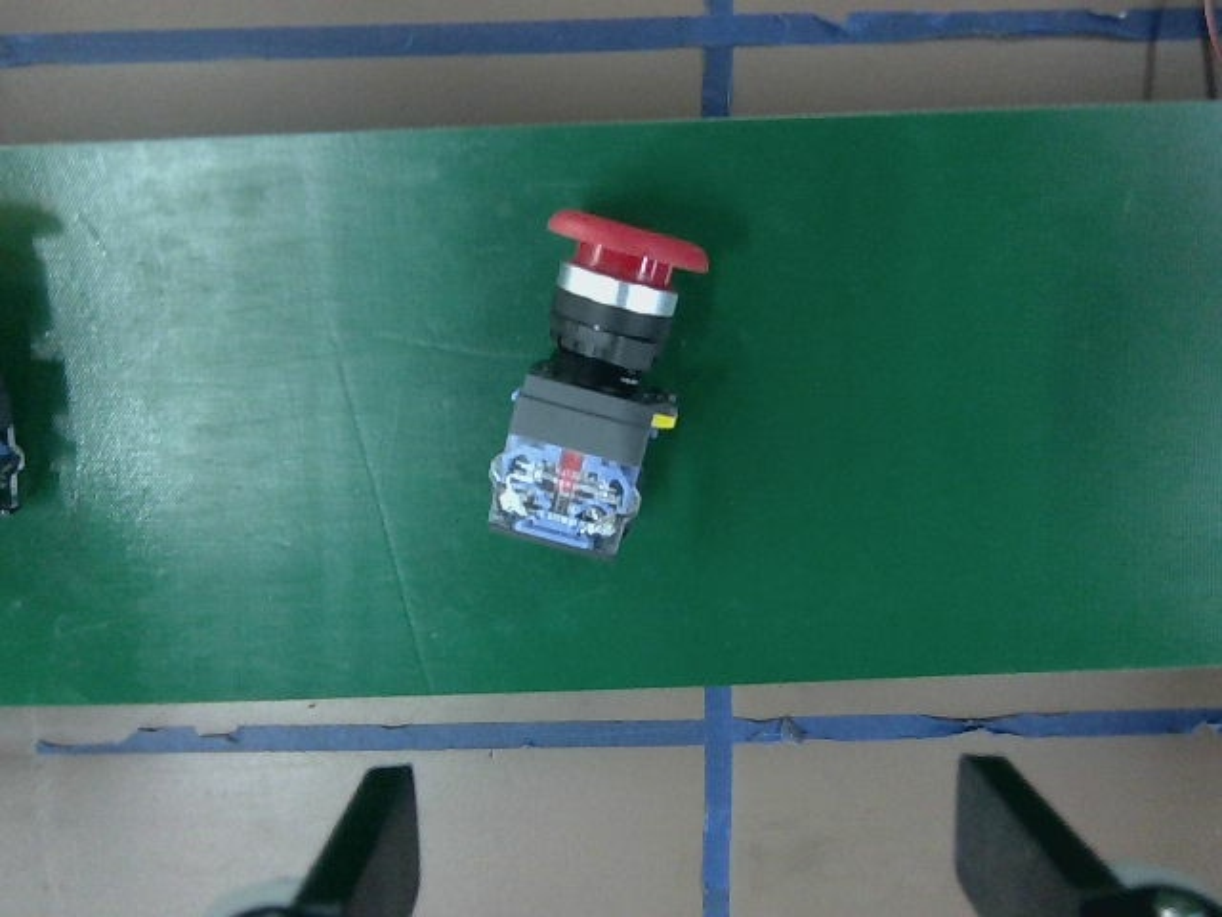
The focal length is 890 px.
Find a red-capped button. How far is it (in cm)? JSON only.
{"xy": [617, 249], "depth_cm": 21.0}
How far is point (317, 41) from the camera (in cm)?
28.9
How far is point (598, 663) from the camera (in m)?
0.242
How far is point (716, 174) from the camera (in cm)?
22.9
